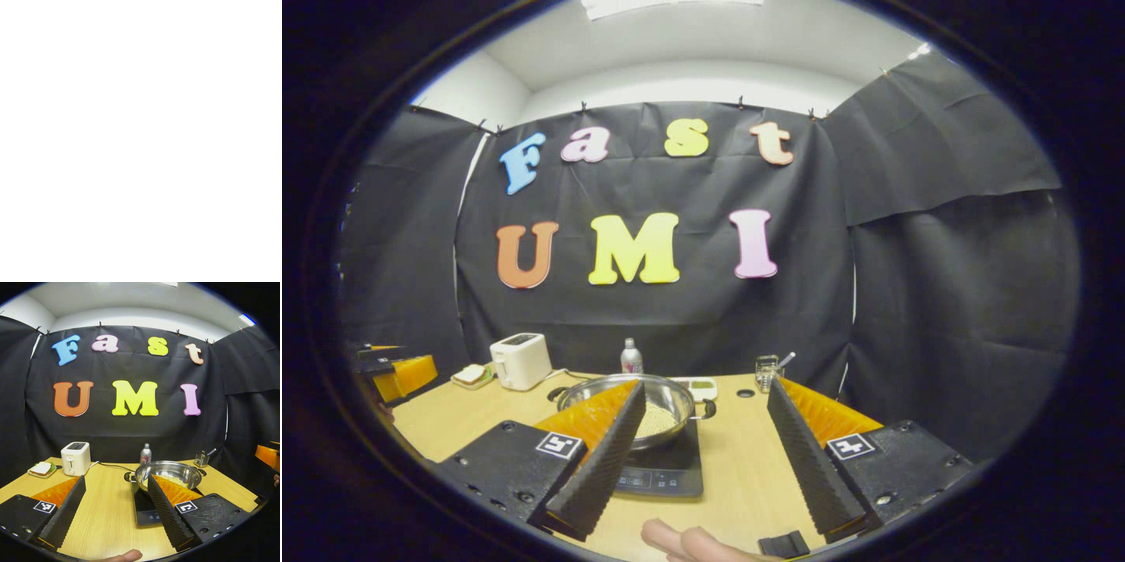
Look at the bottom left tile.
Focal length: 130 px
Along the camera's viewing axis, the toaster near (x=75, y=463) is 512 millimetres out.
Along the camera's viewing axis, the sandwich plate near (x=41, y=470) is 441 millimetres out.
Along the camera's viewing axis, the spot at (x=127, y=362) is 885 millimetres out.
